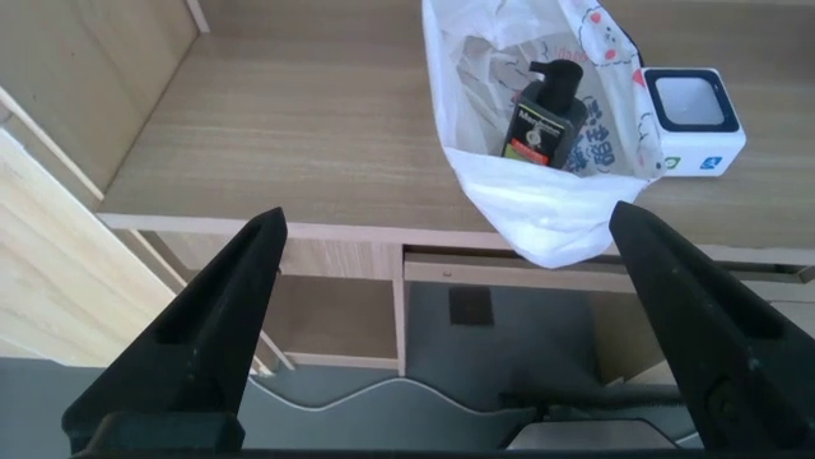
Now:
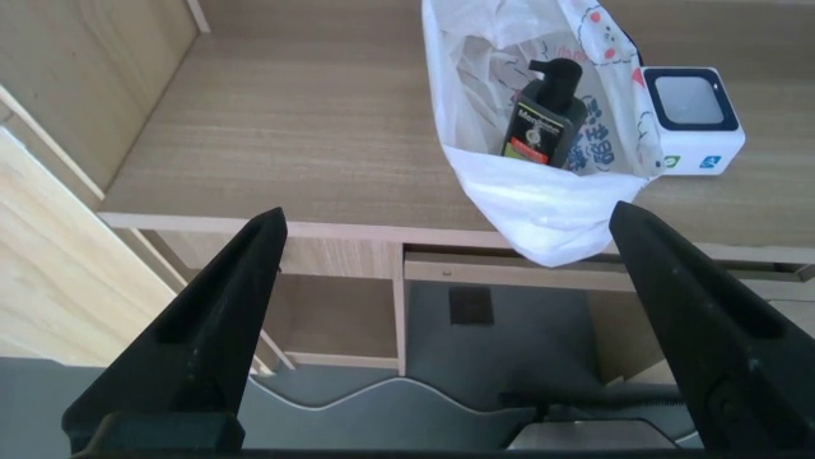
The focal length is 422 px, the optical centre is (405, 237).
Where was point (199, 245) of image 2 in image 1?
[199, 246]
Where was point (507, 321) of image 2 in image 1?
[507, 322]
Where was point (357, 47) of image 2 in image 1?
[357, 48]
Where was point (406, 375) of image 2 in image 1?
[406, 375]
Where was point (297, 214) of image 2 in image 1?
[297, 216]
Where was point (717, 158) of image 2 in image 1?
[718, 159]
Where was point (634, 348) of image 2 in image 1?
[634, 349]
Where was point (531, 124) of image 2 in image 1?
[532, 125]
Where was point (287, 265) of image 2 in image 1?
[287, 266]
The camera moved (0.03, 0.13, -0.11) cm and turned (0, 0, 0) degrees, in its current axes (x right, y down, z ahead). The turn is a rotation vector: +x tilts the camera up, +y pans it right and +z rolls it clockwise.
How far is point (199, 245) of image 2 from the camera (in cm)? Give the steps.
In image 1: (199, 246)
Lens distortion: small
Without the rotation = (199, 246) rotated by (0, 0, 0) degrees = (199, 246)
Shift in y = 246 - 245 = 1 px, too small to triangulate
Depth by eye ≈ 49.9 cm
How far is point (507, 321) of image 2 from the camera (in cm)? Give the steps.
In image 1: (507, 322)
Lens distortion: small
Without the rotation = (507, 322) rotated by (0, 0, 0) degrees = (507, 322)
Shift in y = 322 - 321 = 1 px, too small to triangulate
Depth by eye ≈ 111.8 cm
